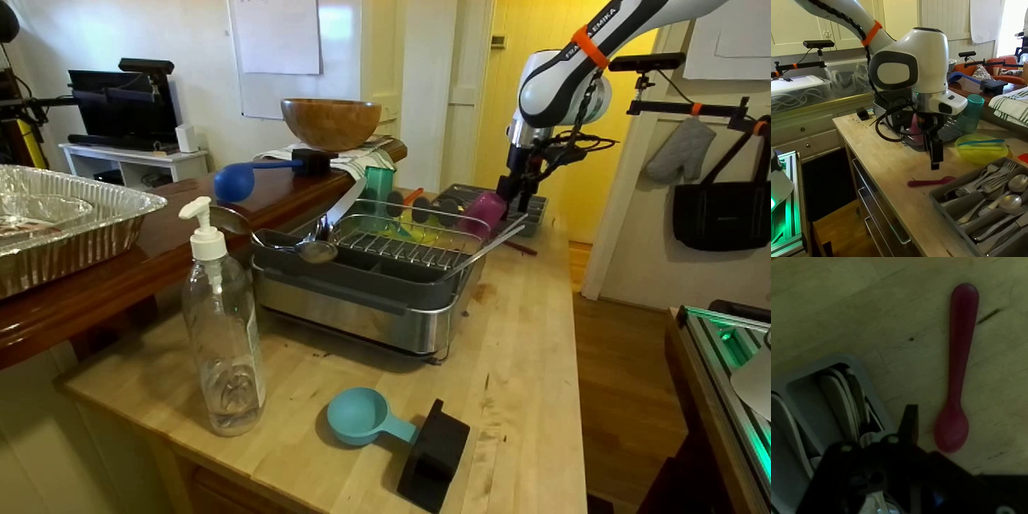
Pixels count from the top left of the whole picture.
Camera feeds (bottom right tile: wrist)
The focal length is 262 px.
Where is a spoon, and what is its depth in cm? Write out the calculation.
Position in the image: (959, 353)
Endpoints: (949, 453), (964, 283)
Size in pixels = sqrt((964 - 949)^2 + (453 - 283)^2) = 171 px
True size: about 15.7 cm
Depth = focal length * true size / size in pixels = 262 * 15.7 / 171 = 24.1 cm
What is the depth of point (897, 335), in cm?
21.8
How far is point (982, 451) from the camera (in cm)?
26.4
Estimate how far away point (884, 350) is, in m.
0.222
